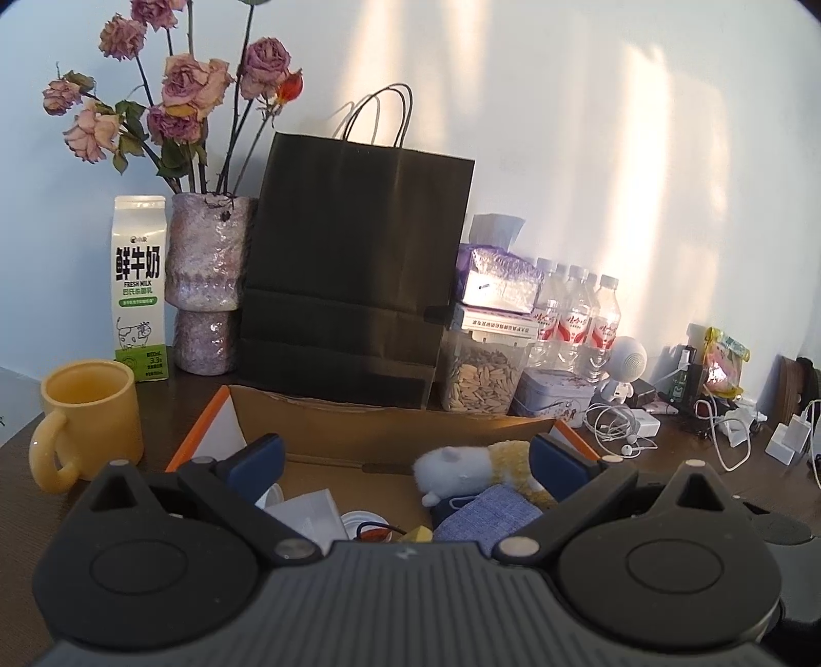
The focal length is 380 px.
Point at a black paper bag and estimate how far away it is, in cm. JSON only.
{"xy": [357, 232], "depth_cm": 44.2}
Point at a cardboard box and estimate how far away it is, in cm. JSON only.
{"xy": [360, 452], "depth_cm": 34.8}
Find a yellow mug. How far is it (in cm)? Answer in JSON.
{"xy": [90, 425], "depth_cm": 21.7}
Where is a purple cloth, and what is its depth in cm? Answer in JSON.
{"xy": [497, 512], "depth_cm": 25.5}
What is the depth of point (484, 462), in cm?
31.1
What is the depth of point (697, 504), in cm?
6.9
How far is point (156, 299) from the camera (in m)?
0.39
